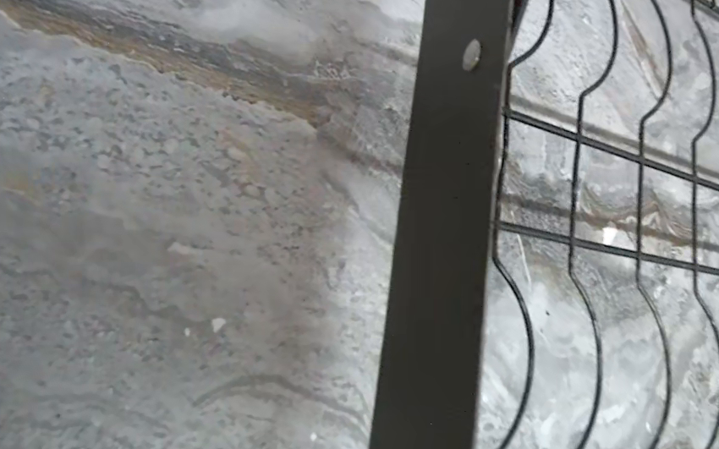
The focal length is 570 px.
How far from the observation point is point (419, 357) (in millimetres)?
141

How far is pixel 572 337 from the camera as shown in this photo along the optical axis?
220 mm

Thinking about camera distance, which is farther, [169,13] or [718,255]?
[718,255]

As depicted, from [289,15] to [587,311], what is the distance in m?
0.154

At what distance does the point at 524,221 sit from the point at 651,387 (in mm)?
93

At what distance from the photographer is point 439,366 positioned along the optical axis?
13.3 cm

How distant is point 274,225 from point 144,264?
3.4 cm

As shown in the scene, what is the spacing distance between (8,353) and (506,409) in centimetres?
14.4

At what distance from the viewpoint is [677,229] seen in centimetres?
25.0

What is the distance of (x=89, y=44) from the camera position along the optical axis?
0.561 feet

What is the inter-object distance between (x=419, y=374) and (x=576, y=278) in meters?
0.110

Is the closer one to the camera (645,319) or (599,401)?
(599,401)

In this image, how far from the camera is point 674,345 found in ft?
0.791

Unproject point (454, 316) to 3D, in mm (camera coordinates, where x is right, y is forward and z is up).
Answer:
(22, 131, -20)

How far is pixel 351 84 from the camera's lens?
0.197 metres

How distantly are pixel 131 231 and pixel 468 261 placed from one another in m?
0.092

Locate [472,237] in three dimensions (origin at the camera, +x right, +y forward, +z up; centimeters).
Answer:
(2.7, 13.1, -0.3)

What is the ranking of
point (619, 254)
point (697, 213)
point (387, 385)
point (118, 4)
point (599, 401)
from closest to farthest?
point (387, 385) → point (118, 4) → point (599, 401) → point (619, 254) → point (697, 213)

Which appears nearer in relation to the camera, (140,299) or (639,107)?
(140,299)

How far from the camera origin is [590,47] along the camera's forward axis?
9.49 inches

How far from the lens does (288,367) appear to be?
180mm

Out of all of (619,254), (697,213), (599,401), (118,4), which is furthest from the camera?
(697,213)

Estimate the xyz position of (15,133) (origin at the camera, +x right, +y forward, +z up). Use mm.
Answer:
(-81, 163, 22)
